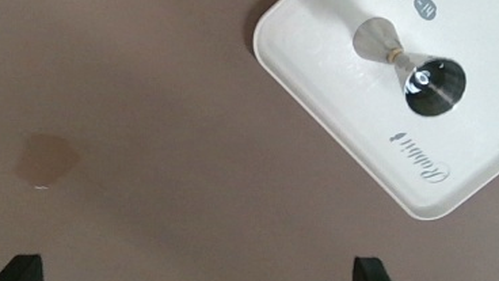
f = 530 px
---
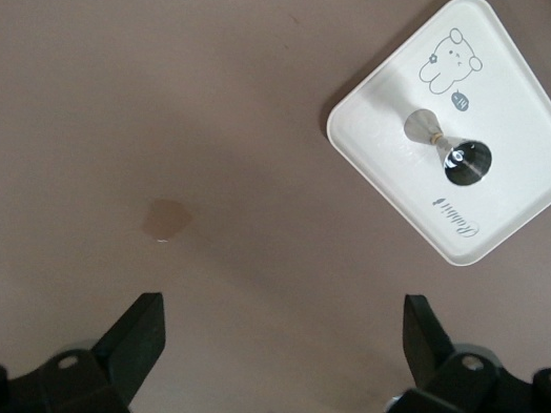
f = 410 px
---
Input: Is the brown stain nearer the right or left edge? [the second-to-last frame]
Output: left
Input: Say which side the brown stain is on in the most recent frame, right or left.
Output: left
